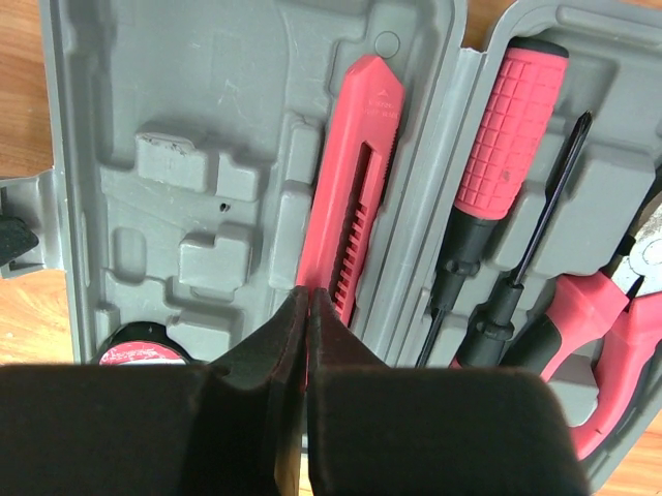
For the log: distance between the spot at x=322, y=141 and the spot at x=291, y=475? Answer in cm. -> Just about 10.4 centimetres.
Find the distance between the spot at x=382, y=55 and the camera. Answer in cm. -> About 13.3 centimetres from the camera.
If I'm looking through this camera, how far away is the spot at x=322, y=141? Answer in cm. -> About 14.2 centimetres from the camera.
